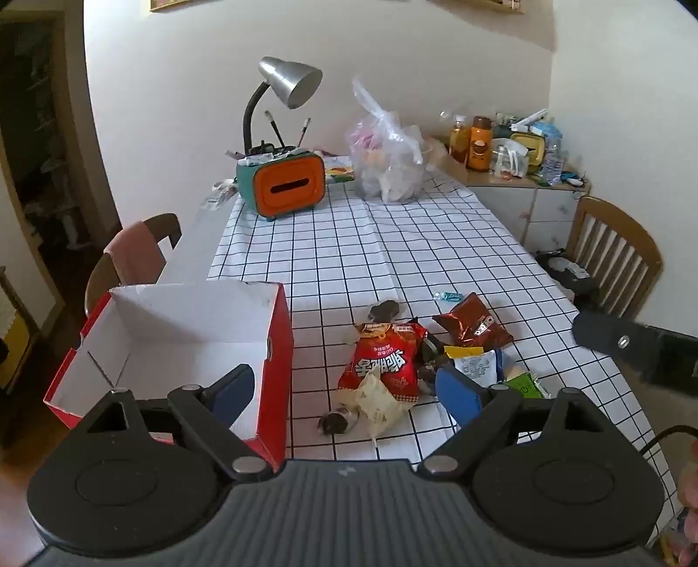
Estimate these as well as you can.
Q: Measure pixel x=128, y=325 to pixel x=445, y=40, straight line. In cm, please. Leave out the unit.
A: 124.4
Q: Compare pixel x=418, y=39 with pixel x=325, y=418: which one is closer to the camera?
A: pixel x=325, y=418
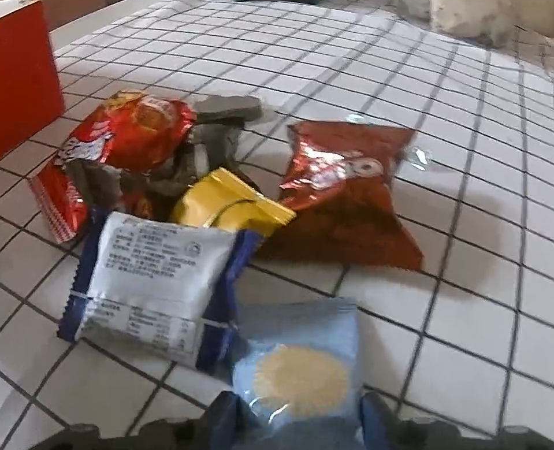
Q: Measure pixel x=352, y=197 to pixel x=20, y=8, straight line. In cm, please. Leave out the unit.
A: 28.3
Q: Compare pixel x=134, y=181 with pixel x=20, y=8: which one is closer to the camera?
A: pixel x=134, y=181
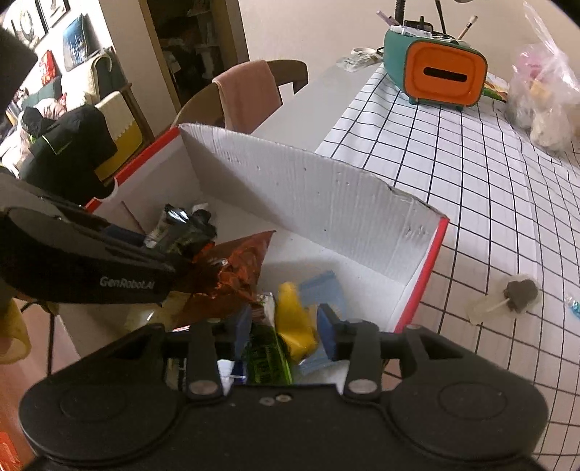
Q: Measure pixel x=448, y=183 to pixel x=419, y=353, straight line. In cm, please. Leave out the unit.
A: 32.5
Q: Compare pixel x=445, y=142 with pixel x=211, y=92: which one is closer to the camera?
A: pixel x=445, y=142
